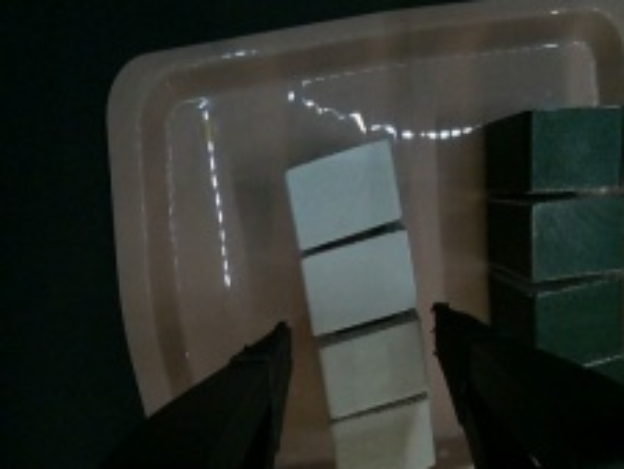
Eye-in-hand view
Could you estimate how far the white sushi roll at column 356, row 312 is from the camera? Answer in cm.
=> 14.1
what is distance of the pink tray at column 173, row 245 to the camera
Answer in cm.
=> 17.1
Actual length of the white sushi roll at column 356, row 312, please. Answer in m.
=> 0.033
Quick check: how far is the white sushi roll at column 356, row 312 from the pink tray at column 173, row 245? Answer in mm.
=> 80
